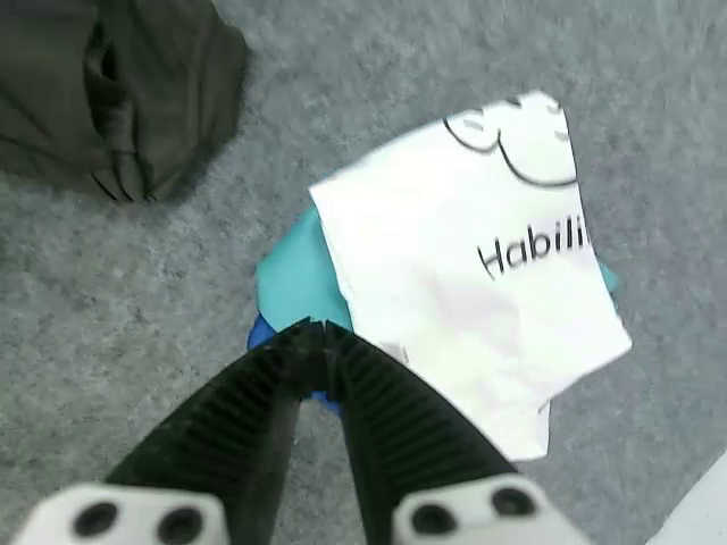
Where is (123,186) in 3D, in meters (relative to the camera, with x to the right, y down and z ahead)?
(-0.101, -0.034, 0.224)

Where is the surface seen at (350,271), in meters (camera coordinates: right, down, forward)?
(-0.003, 0.003, 0.219)

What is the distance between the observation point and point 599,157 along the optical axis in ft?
1.02

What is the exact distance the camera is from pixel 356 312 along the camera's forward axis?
225mm

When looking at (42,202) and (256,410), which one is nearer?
(256,410)

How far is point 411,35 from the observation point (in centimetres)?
26.5

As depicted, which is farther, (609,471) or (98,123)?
(609,471)

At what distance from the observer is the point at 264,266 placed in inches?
9.61

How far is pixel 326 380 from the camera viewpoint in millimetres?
128

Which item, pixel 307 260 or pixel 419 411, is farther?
pixel 307 260

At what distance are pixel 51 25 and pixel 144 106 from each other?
4.3cm

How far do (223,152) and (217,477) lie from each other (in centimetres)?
19.4

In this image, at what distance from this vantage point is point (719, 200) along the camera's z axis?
13.63 inches

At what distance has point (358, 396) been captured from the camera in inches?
4.23

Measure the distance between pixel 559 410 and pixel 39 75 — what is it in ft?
1.14

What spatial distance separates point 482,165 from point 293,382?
0.16 meters

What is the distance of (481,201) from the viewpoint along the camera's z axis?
24.0 cm

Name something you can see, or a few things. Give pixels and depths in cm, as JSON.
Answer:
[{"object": "white shirt", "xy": [477, 261], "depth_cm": 24.4}, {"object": "teal shirt", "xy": [298, 285], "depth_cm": 23.8}]
